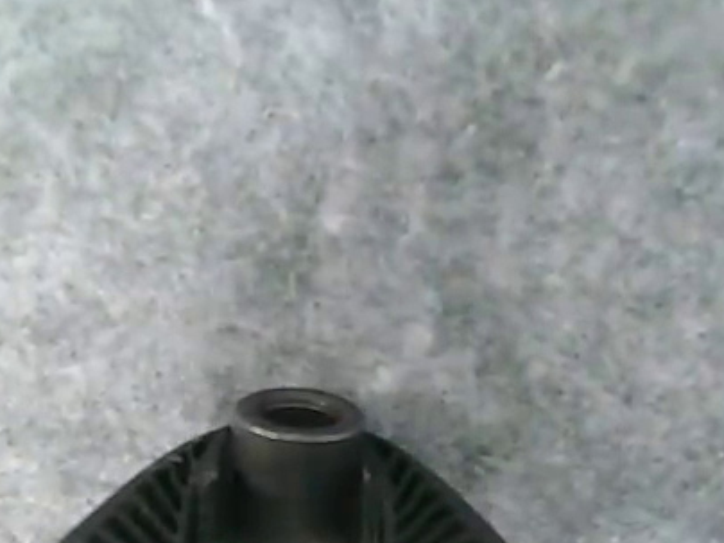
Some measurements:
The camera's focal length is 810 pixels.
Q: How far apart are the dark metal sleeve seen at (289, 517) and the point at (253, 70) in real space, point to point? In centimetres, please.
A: Measured in 3D, the distance from the dark metal sleeve seen at (289, 517) to the point at (253, 70) is 6.2 centimetres.
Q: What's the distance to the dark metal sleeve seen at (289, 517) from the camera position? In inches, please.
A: The distance from the camera to the dark metal sleeve seen at (289, 517) is 4.1 inches.
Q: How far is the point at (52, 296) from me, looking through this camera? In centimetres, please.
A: Measured from the camera, the point at (52, 296) is 12.1 centimetres away.
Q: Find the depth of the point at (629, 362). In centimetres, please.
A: The estimated depth of the point at (629, 362) from the camera is 12.1 centimetres.
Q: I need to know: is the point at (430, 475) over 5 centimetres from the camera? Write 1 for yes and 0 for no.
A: 1
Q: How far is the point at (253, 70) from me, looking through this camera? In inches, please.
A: The depth of the point at (253, 70) is 4.6 inches.
